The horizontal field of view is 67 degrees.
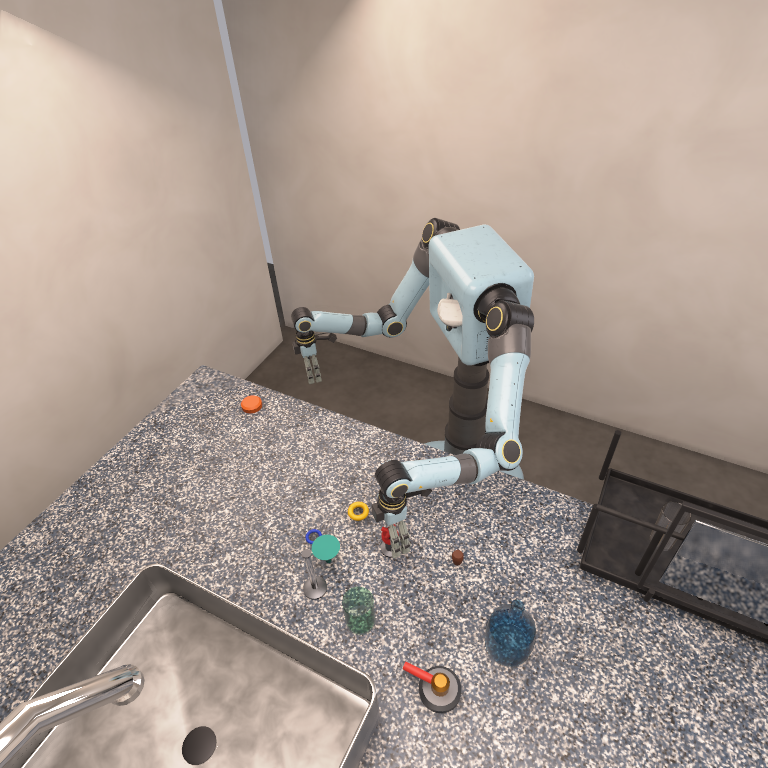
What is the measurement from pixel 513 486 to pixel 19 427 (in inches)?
69.23

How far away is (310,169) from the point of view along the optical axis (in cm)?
276.9

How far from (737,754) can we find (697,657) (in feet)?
0.613

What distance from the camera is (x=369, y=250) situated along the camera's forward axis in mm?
2919

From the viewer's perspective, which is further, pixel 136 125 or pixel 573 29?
pixel 136 125

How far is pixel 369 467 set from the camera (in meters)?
1.698

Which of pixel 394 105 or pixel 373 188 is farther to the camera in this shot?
pixel 373 188

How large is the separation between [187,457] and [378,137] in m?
1.601

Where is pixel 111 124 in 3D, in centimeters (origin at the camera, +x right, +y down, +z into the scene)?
(-97.9, -93.2, 206.1)

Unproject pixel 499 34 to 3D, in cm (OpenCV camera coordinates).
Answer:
(40.7, -123.3, 202.4)

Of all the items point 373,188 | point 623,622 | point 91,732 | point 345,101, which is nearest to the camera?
point 91,732

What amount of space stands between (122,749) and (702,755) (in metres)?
1.175

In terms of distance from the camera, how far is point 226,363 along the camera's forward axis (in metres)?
3.076

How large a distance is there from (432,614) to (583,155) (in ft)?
5.671

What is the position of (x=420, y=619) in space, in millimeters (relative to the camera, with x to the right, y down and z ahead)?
(87, 560, 1364)

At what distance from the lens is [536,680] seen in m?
1.256

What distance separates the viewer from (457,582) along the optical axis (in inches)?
56.20

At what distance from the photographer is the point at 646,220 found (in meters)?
2.195

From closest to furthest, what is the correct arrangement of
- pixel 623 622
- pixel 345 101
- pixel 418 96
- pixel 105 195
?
1. pixel 623 622
2. pixel 105 195
3. pixel 418 96
4. pixel 345 101

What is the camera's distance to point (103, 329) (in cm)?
229.2

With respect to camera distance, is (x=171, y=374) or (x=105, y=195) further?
(x=171, y=374)

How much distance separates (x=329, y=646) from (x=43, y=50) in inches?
76.42

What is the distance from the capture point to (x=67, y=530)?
1.580 m
